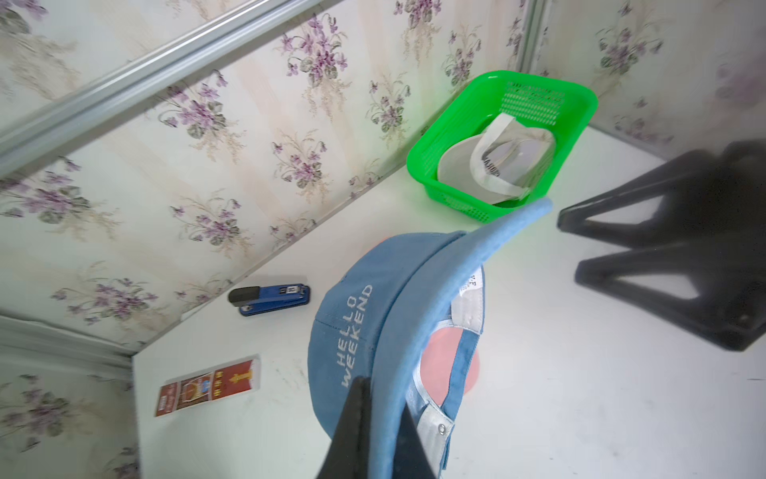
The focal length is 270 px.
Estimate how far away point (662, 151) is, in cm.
63.0
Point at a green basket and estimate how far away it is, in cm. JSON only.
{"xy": [549, 103], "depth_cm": 61.9}
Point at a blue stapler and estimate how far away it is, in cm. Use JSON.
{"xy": [256, 300], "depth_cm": 52.4}
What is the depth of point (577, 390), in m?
0.389
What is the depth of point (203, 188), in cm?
49.6
